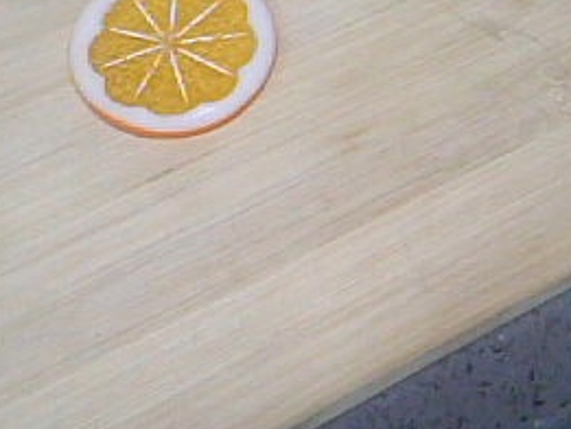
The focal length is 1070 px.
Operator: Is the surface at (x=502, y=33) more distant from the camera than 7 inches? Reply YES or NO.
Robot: YES
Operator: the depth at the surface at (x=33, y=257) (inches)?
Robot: That's 11 inches.
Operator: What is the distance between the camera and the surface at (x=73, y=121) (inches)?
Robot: It's roughly 12 inches from the lens.
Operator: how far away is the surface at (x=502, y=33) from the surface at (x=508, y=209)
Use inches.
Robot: Approximately 2 inches.
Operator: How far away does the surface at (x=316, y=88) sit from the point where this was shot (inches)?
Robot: The depth is 12 inches.
